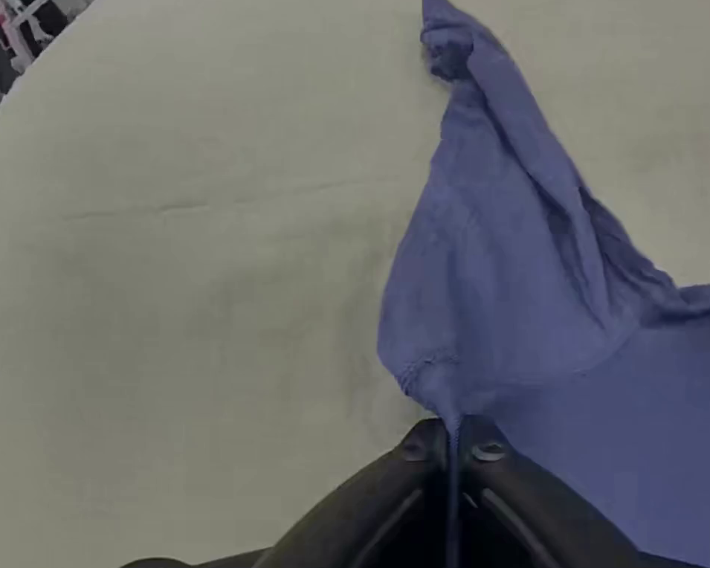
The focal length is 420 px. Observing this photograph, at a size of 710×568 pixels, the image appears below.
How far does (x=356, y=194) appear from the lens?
0.292 metres

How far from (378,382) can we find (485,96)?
23.6 centimetres

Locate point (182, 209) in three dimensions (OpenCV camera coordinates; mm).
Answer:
(-136, -54, 314)

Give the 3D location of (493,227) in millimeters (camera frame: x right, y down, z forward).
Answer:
(79, -32, 231)

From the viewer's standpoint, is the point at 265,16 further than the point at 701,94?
Yes

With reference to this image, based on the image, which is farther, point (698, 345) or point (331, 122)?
point (331, 122)

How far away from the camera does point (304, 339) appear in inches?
9.61

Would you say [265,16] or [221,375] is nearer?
[221,375]

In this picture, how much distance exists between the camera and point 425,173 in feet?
0.957

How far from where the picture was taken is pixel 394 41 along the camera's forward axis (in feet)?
1.296

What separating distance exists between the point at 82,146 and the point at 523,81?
45.3cm

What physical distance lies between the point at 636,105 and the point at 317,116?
29.0 cm

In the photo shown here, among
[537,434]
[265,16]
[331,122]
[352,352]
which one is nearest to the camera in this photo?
[537,434]

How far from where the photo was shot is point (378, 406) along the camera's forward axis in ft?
0.717

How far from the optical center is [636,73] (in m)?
0.322

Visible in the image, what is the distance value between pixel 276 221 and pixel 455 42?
0.230 meters

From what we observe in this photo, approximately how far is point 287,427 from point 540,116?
11.05 inches

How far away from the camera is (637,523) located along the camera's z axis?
147 millimetres

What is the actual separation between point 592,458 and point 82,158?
1.633 feet

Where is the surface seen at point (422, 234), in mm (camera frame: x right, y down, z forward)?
(39, -29, 245)

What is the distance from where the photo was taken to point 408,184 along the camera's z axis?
28.9cm

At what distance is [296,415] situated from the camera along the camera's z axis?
0.732ft

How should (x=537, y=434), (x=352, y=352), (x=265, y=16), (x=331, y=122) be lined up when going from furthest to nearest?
(x=265, y=16) > (x=331, y=122) > (x=352, y=352) > (x=537, y=434)
